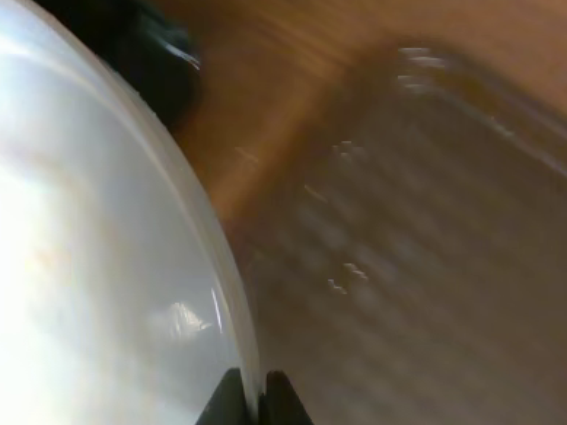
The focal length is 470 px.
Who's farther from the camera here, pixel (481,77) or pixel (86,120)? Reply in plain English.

Pixel (481,77), by depth.

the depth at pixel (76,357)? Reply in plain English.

Approximately 0.117m.

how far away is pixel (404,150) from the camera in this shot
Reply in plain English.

It's about 0.278m away.

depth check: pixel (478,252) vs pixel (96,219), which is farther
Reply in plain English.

Pixel (478,252) is further away.

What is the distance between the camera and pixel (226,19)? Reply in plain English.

0.294m, roughly.

